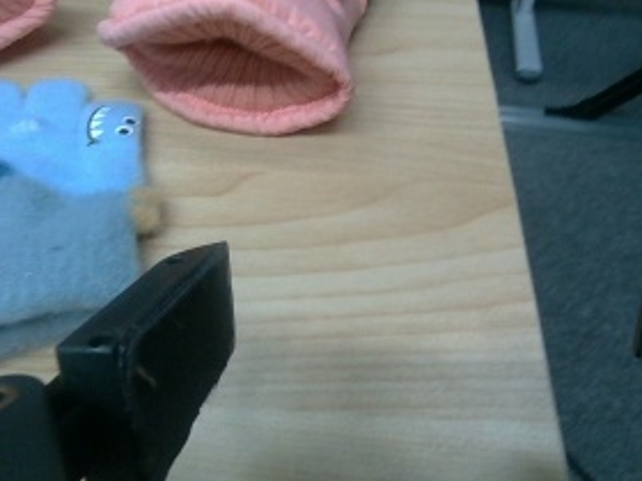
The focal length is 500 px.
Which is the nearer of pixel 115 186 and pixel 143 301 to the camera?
pixel 143 301

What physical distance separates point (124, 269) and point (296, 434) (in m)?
0.06

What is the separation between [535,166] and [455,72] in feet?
3.23

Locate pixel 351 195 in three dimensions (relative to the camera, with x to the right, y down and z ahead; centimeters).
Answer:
(1.1, -1.5, 17.0)

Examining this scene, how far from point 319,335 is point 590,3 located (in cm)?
200.0

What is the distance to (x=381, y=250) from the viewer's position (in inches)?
6.02

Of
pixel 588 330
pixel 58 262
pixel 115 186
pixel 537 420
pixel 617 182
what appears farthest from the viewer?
pixel 617 182

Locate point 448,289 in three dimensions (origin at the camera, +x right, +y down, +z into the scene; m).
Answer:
(0.037, 0.014, 0.142)

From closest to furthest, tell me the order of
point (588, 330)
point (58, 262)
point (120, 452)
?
point (120, 452) < point (58, 262) < point (588, 330)

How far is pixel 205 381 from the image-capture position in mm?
85

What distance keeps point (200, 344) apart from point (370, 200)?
9.7cm

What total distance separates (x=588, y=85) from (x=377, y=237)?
56.22 inches

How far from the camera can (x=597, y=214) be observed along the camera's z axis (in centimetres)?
99.5

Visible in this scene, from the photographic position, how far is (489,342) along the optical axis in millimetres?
130

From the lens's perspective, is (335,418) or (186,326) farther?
(335,418)

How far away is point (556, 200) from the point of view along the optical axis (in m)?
1.02

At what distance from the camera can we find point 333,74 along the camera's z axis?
0.562ft

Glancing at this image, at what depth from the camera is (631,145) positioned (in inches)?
44.82

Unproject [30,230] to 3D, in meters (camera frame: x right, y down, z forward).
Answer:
(-0.077, -0.003, 0.145)

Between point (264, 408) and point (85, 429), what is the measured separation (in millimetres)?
63

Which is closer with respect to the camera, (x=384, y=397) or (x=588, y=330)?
(x=384, y=397)

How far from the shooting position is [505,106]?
1246 mm

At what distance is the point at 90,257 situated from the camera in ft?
0.45
